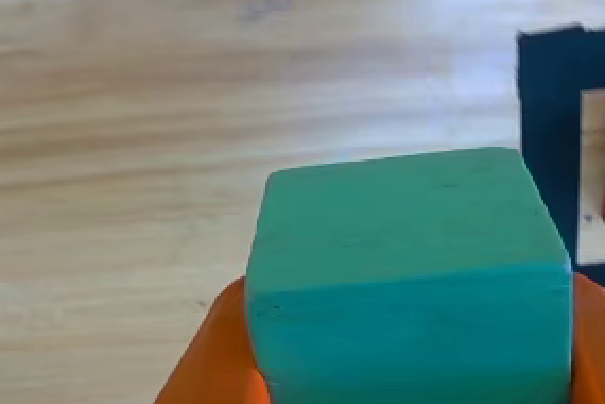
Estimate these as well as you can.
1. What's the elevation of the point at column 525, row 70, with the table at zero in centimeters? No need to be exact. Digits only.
0
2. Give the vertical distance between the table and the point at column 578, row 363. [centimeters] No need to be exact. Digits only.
17
